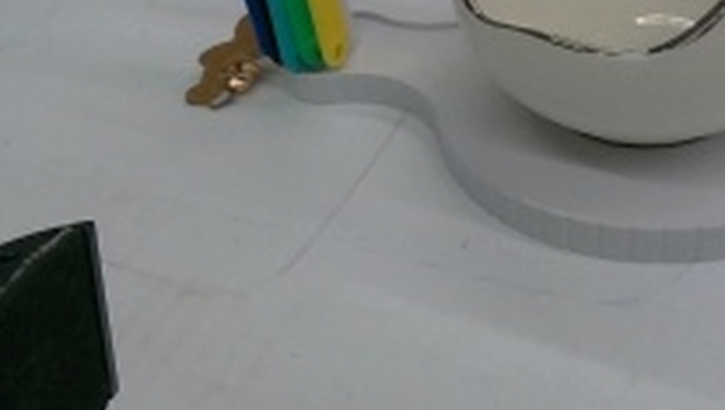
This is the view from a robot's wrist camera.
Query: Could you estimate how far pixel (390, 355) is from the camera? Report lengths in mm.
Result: 238 mm.
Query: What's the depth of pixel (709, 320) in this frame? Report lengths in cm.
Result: 22.2 cm.
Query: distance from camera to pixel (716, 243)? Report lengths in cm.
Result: 23.5 cm.
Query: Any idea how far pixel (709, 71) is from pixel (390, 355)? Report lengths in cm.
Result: 12.5 cm.
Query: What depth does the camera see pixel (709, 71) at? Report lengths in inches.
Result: 8.2 in.
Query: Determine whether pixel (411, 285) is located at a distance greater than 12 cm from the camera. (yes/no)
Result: Yes.
